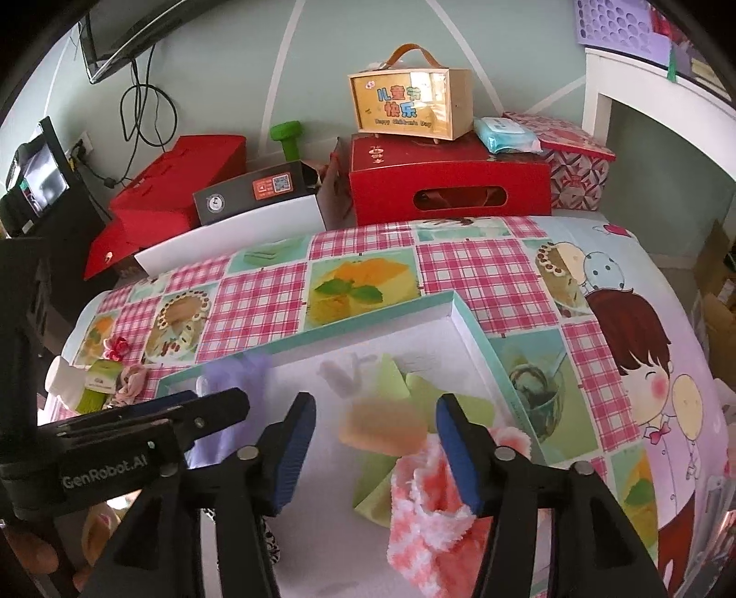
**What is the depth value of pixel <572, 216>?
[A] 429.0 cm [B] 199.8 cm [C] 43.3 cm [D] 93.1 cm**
C

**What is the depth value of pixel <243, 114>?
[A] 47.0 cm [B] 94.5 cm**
A

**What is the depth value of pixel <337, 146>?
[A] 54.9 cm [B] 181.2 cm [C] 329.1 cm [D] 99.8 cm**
A

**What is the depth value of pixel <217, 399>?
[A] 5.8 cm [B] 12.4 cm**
B

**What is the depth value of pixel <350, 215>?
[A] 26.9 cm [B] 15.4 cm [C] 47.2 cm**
C

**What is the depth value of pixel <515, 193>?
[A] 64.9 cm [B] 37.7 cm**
B

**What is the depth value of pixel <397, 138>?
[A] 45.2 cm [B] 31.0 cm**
A

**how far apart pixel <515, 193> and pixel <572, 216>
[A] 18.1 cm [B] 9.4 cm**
A

